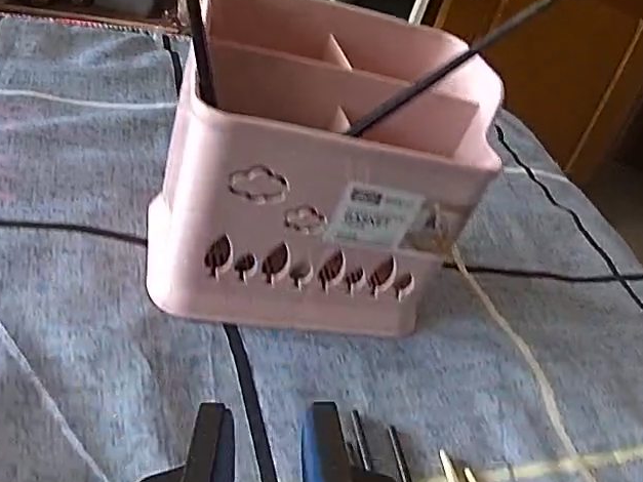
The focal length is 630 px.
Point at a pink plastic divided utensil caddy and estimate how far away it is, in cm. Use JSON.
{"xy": [278, 219], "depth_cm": 28.3}
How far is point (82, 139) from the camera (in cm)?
39.2
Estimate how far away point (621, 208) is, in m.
2.512
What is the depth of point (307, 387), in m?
0.291
